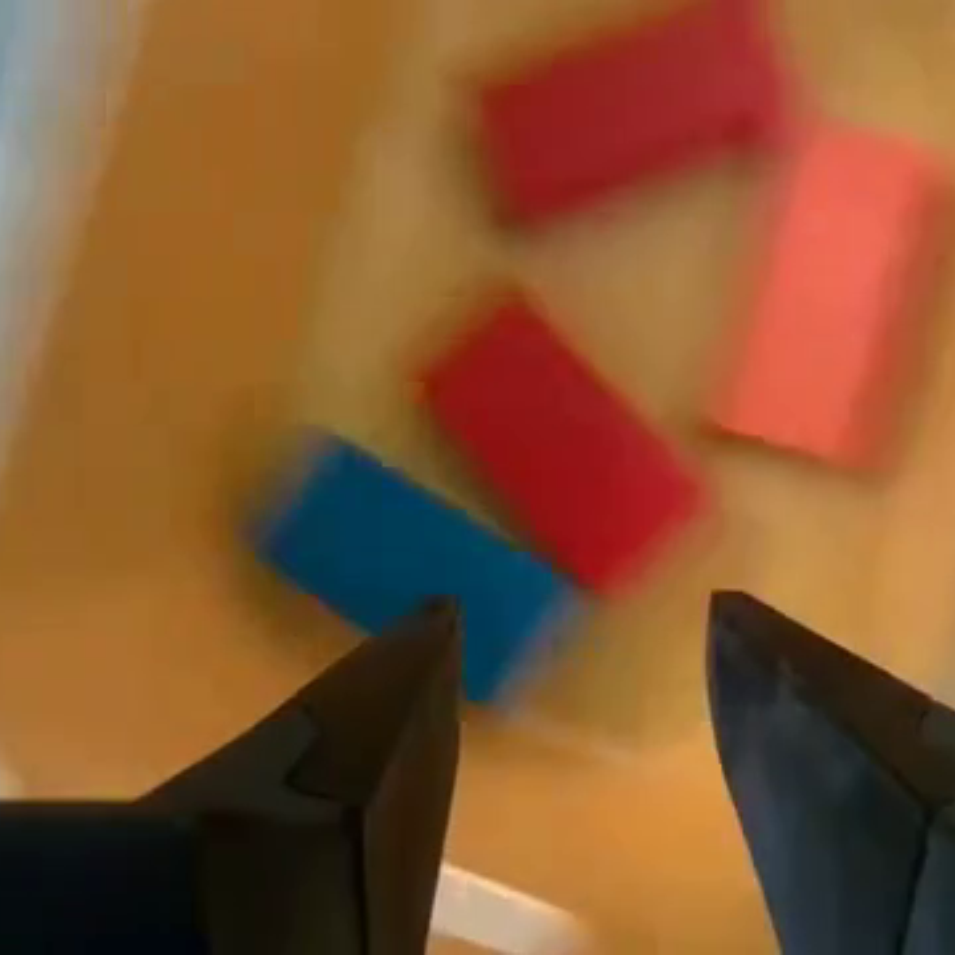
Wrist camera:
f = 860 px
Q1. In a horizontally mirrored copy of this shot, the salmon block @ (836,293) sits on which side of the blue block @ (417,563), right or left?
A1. Left

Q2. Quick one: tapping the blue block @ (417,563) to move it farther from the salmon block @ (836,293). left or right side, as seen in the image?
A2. Right

